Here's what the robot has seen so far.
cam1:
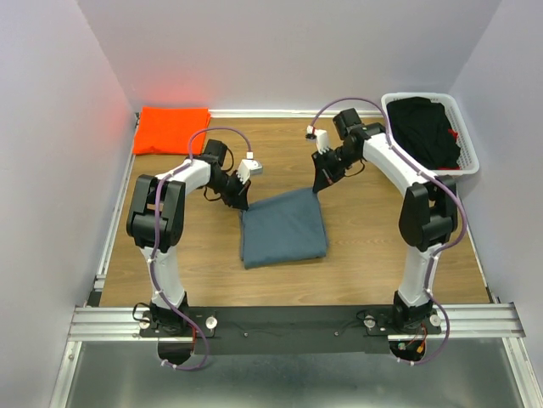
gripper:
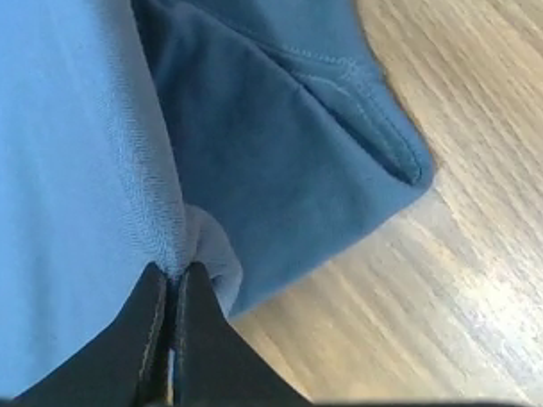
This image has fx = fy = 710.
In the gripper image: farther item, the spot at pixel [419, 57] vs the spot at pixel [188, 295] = spot at pixel [419, 57]
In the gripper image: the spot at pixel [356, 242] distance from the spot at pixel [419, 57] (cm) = 6.5
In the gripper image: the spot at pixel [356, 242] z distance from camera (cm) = 24.6
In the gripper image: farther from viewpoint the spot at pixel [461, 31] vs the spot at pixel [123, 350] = spot at pixel [461, 31]
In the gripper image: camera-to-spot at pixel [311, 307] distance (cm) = 26.6
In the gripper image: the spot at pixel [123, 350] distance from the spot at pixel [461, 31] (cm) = 15.7
